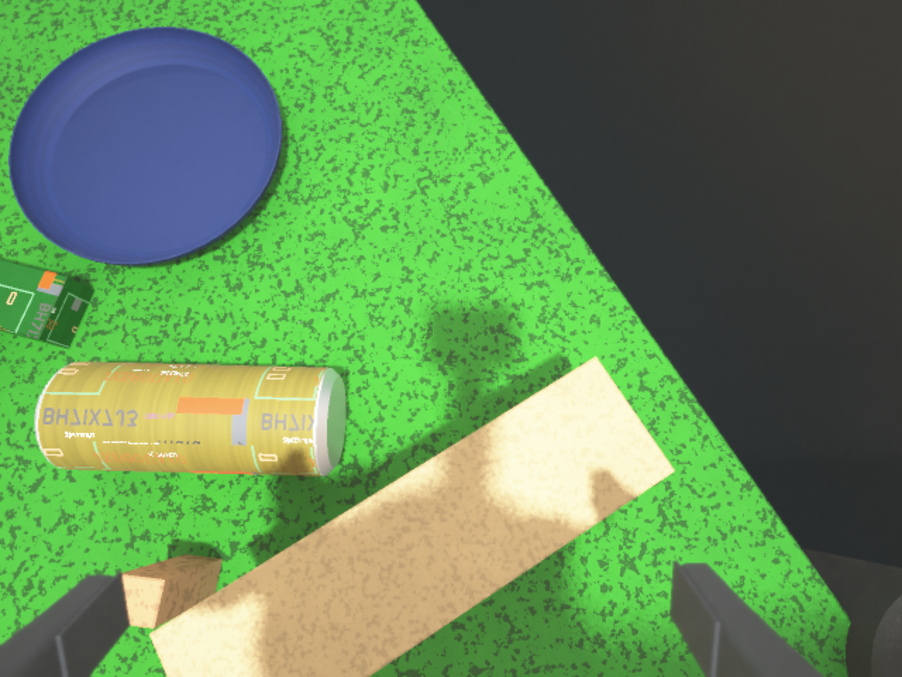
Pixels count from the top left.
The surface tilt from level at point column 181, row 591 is 90 degrees.
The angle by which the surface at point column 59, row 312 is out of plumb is 1 degree.
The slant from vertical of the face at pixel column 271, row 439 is 65 degrees.
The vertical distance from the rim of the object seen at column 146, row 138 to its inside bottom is 0.016 m.
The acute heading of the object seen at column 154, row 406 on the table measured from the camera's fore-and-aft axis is 89 degrees.
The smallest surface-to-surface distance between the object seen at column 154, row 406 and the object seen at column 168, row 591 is 0.041 m.
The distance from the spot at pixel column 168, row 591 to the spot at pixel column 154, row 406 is 0.079 m.
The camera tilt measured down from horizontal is 76 degrees.
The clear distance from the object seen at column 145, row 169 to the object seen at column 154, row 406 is 0.057 m.
